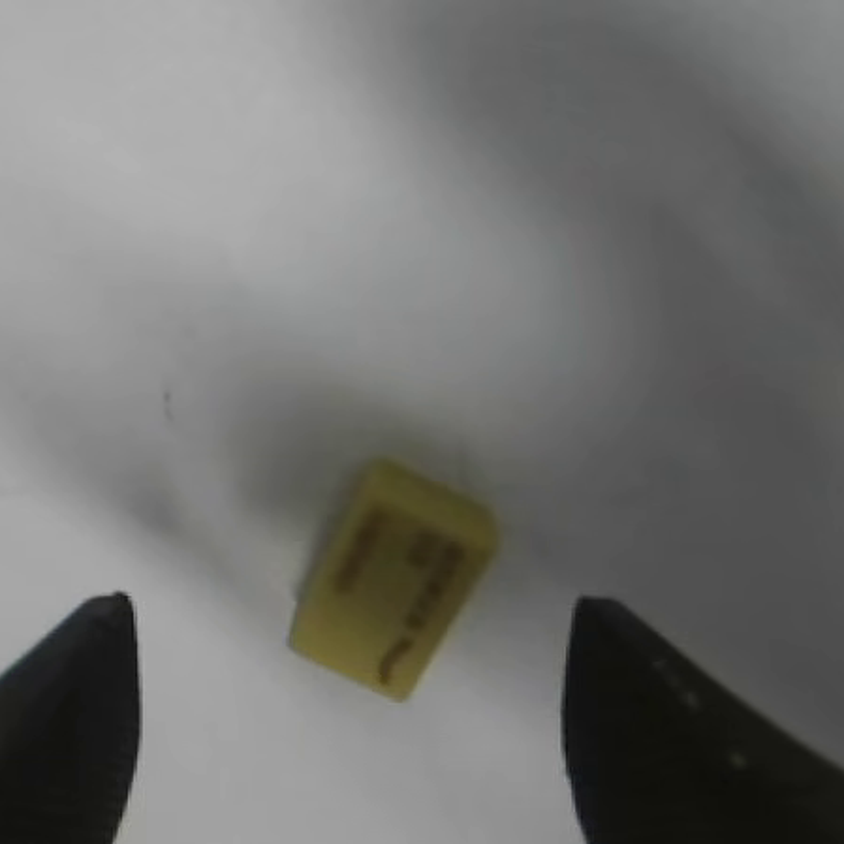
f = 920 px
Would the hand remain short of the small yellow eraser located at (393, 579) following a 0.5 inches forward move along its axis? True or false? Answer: true
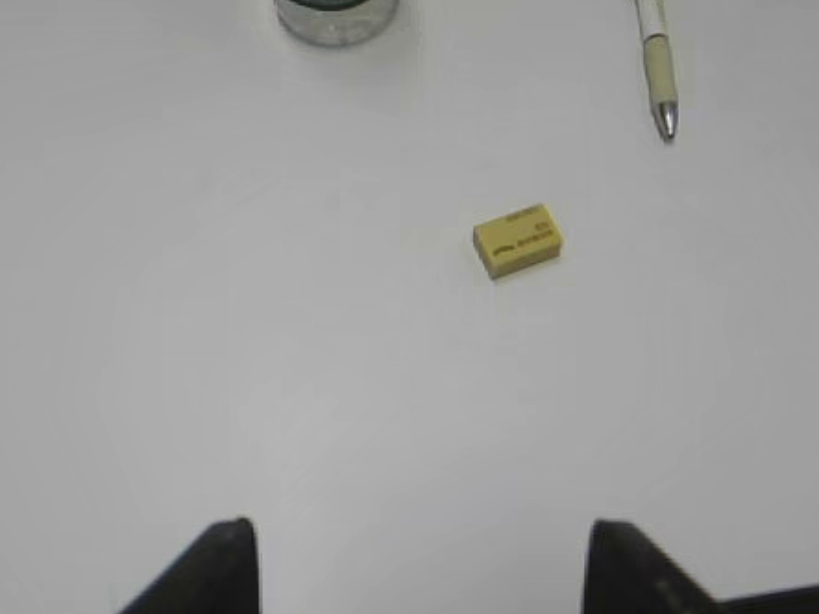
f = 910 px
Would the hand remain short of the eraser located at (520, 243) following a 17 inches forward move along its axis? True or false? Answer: false
